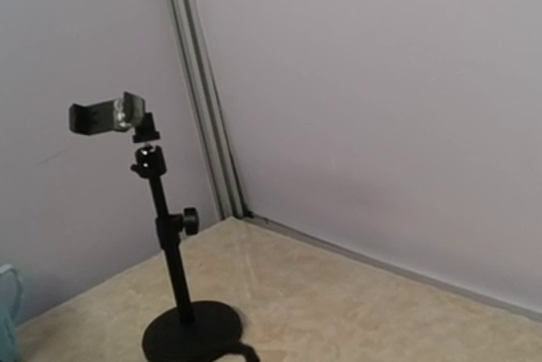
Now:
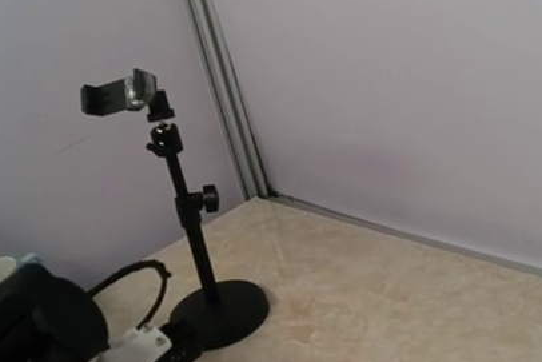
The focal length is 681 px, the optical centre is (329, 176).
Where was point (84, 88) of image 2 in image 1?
[73, 107]
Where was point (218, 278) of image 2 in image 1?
[192, 298]
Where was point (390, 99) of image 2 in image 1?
[371, 131]
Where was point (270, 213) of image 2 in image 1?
[245, 234]
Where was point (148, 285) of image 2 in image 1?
[123, 300]
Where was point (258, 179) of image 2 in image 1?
[234, 199]
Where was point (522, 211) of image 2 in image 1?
[494, 247]
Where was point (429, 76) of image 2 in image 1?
[410, 112]
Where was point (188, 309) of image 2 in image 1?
[162, 327]
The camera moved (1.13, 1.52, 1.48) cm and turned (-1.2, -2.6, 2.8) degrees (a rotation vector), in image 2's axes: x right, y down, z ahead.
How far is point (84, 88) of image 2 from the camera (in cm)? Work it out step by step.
Match in image 1: (73, 107)
Lens distortion: too large to triangulate
Depth ~ 60.0 cm
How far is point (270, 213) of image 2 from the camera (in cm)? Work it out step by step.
Match in image 1: (245, 234)
Lens distortion: small
Without the rotation = (245, 234) rotated by (1.2, 2.6, -2.8) degrees = (279, 223)
Parallax in y = 223 - 213 = 10 px
Pixels from centre = 223 - 176 = 47 px
Depth = (focal length * move down - pixels from centre * move ahead) / parallax = (681 * 1.52 - 47 * 1.48) / 10 = (1035.12 - 69.56) / 10 = 965.56 / 10 = 96.6 cm
